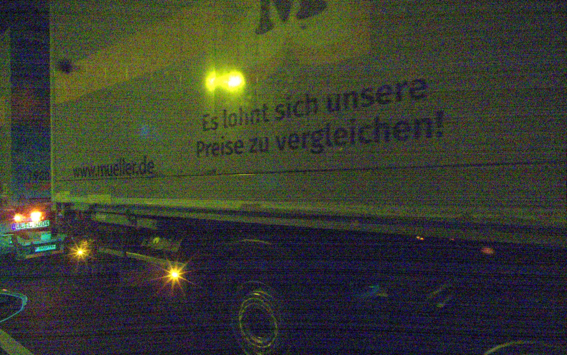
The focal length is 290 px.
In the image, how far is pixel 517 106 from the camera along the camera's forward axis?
1.20m

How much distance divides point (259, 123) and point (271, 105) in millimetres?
172

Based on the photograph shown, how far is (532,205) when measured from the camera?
119cm

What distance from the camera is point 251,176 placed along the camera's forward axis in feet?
6.77

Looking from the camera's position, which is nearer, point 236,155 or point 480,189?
point 480,189

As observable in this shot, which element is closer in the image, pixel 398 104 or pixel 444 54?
pixel 444 54

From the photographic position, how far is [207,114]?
219cm

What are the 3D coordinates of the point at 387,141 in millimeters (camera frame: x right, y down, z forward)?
(537, -207, 1507)

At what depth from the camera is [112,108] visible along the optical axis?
9.86ft

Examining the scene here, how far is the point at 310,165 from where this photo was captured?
1.73 metres

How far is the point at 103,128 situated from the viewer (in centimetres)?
314

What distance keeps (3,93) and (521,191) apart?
6.95 m

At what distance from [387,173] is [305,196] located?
19.0 inches

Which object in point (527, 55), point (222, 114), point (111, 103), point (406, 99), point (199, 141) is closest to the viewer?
point (527, 55)

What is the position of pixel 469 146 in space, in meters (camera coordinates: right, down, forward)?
(0.82, -0.16, 1.28)

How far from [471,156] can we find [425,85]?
1.31 ft

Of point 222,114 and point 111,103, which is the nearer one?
point 222,114

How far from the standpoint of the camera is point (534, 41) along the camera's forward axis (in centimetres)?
116

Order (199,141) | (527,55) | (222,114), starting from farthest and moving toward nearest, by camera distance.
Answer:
1. (199,141)
2. (222,114)
3. (527,55)

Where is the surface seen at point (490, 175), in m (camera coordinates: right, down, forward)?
(0.88, -0.03, 1.23)

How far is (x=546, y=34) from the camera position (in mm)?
1140

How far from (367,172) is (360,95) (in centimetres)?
42

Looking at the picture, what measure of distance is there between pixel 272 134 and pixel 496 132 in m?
1.20
